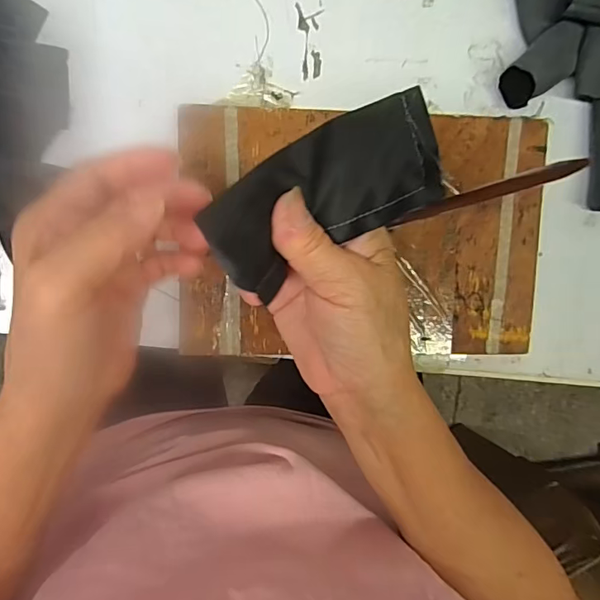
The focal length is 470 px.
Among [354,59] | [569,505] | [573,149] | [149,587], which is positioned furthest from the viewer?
[569,505]

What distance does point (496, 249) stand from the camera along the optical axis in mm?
382

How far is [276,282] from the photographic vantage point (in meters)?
0.217

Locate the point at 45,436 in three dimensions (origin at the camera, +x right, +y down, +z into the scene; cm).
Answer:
(-11.0, 5.9, 19.2)

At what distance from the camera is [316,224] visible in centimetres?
22.0

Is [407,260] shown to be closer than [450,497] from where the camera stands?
No

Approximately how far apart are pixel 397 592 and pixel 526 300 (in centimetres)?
24.3

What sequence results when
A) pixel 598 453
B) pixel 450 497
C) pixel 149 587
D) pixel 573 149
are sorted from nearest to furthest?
pixel 149 587, pixel 450 497, pixel 573 149, pixel 598 453

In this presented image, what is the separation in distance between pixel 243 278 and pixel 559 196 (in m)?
0.319

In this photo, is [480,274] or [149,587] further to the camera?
[480,274]

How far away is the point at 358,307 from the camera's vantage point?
213mm

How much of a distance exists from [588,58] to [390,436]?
31.2 cm

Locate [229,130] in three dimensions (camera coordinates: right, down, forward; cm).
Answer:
(-5.1, -12.0, 33.5)

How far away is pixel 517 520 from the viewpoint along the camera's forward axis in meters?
0.290

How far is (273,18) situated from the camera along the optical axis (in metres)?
0.346

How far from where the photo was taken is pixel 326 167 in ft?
0.719

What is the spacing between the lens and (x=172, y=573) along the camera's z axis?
219mm

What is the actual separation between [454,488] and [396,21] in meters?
0.322

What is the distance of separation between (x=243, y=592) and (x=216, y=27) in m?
0.354

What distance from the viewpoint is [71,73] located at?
1.053ft

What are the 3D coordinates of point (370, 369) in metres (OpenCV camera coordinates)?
(0.031, 0.032, 0.220)

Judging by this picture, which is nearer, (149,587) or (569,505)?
(149,587)

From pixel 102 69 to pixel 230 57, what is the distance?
0.297ft
